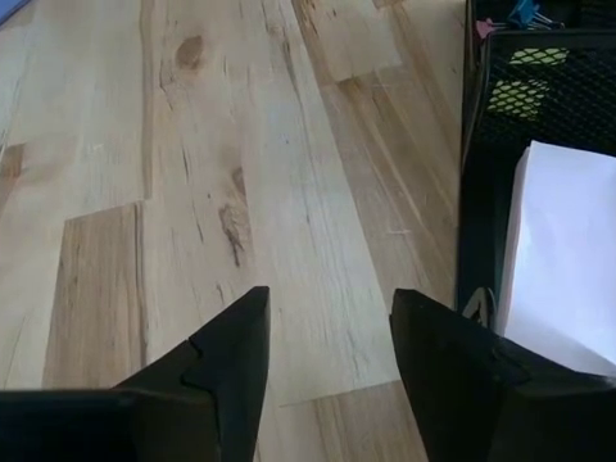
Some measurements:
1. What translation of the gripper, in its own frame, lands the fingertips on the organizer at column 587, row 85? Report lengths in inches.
3.2 inches right, 2.1 inches up and 1.7 inches forward.
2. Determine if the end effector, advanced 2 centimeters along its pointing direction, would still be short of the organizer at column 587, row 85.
Yes.
